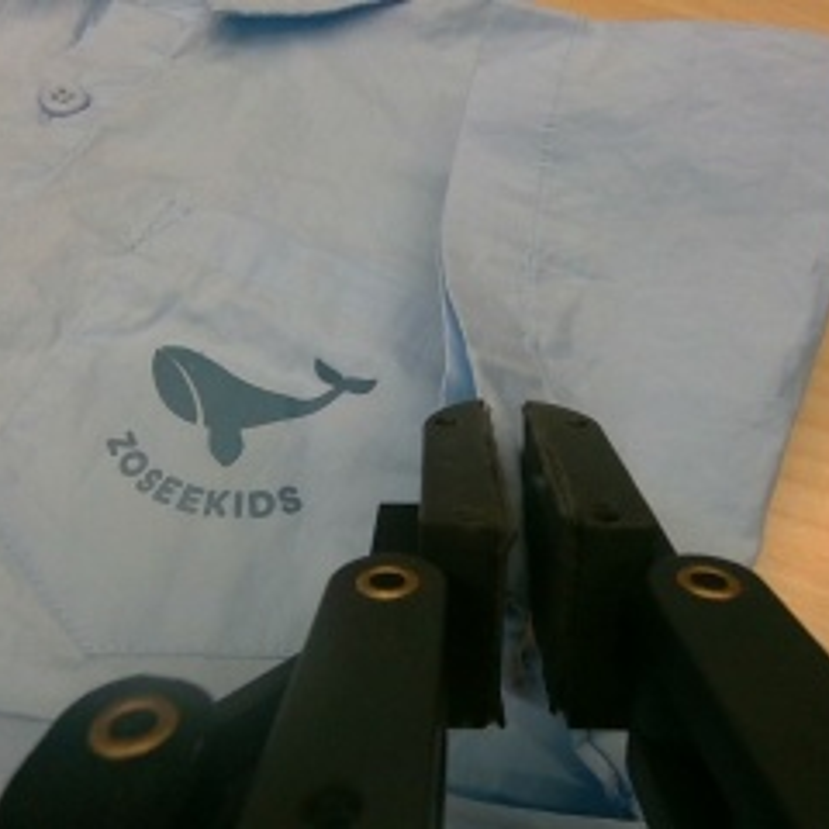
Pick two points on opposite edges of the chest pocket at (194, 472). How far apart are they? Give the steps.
Physical size ≈ 9.5 cm
Edges: (73, 636), (349, 264)
Apparent size = √((349 − 73)² + (636 − 264)²) = 463 px
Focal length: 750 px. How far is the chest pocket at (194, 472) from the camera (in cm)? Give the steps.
Distance = focal length × physical size ÷ apparent size = 750 × 9.5 ÷ 463 = 15.4 cm
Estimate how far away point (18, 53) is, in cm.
20.4
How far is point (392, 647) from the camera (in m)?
0.062
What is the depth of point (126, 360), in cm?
15.8
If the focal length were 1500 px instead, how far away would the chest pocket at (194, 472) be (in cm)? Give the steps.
Distance = focal length × physical size ÷ apparent size = 1500 × 9.5 ÷ 463 = 30.8 cm
